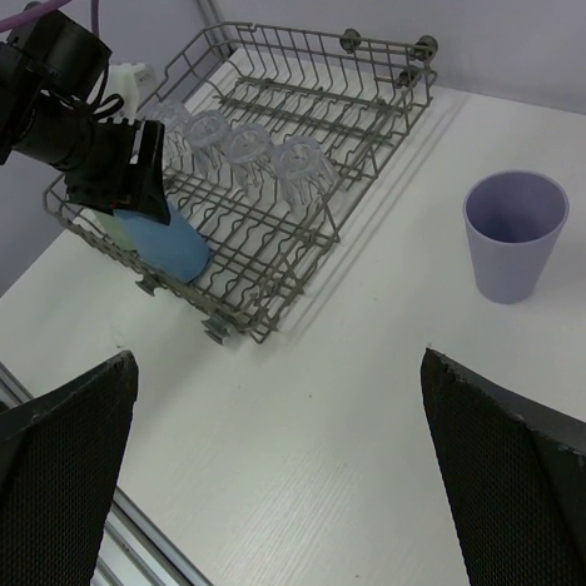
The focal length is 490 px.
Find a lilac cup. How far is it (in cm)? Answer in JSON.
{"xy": [517, 209], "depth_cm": 48.5}
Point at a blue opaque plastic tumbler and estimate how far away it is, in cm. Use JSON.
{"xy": [175, 249], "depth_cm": 61.6}
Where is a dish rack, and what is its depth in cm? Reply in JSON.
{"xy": [351, 90], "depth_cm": 77.2}
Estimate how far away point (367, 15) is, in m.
0.696
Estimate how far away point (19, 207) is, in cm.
80.1
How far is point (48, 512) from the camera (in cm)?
9.3
